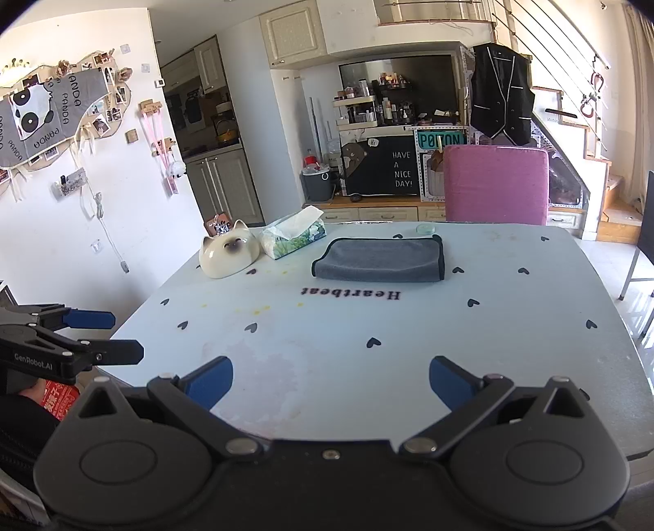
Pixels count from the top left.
Query: Give me the range from the camera to the spot at pixel column 540, row 354.
Result: 41 centimeters
Query: The spot at pixel column 231, row 112 or the spot at pixel column 97, row 146, farther from camera?
Result: the spot at pixel column 231, row 112
Query: Estimate the camera's range to the spot at pixel column 380, row 41.
Result: 157 centimeters
Query: What distance separates the spot at pixel column 401, row 82 from the spot at pixel column 97, row 146?
Result: 195 centimeters
Query: Depth reading at the spot at pixel column 228, row 99?
Result: 227 centimeters
